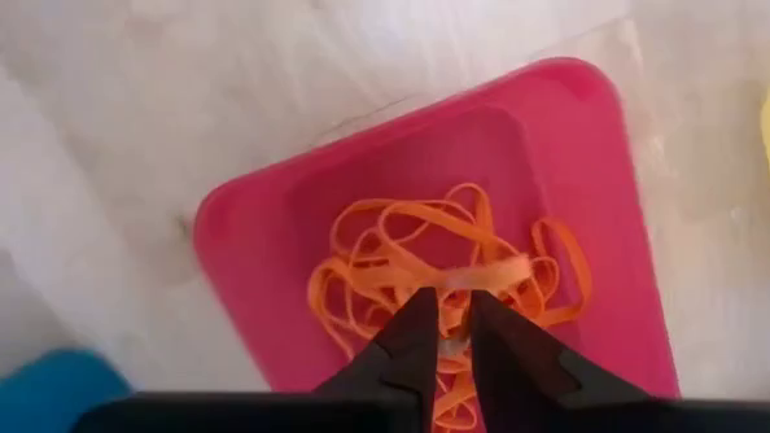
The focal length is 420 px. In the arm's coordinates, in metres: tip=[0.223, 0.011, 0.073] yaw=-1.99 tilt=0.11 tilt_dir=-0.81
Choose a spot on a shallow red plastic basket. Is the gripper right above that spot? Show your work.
Shallow red plastic basket: at (525, 138)
Spot straight below the gripper: (432, 229)
Offset right in the picture ≈ 0.041 m
Offset up in the picture ≈ 0.039 m
Picture right, in the arm's axes = (cos(yaw), sin(yaw)) = (cos(-1.99), sin(-1.99)) = (-0.407, -0.913)
Picture up, in the arm's axes = (-sin(yaw), cos(yaw)) = (0.913, -0.407)
Move = offset right · picture right + offset up · picture up = 0.041 · (-0.407, -0.913) + 0.039 · (0.913, -0.407) = (0.019, -0.053) m
Goal = tip + move = (0.223, 0.011) + (0.019, -0.053) = (0.242, -0.042) m
Distance to move = √(0.019² + (-0.053)²) = 0.056 m
Lined up (within 0.02 m)? 0.056 ≥ 0.02, so no
